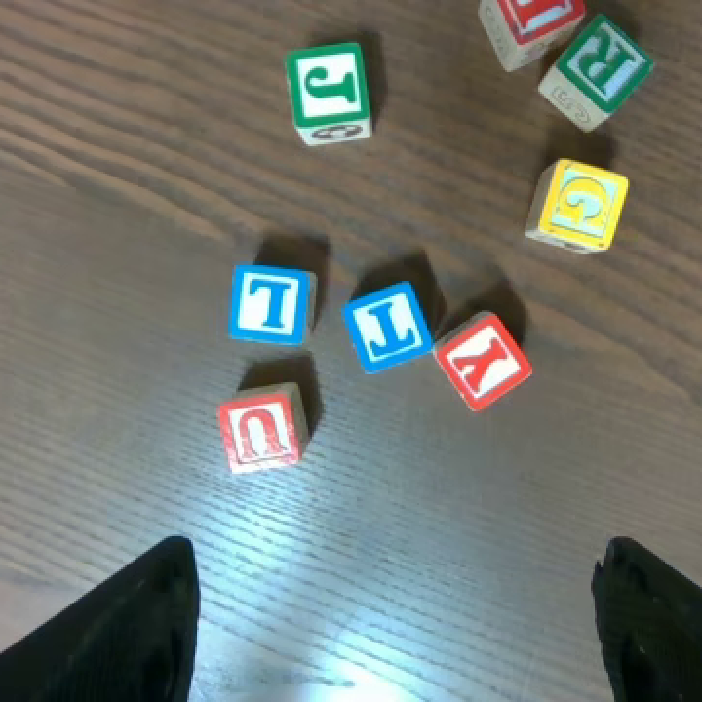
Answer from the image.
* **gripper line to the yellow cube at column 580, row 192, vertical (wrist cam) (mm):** 19 up
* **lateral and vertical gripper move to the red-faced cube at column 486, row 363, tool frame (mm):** 38 to the right, 46 down
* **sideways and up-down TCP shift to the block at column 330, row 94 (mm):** 24 to the left, 53 up
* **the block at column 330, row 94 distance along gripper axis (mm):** 196
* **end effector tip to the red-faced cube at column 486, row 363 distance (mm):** 170
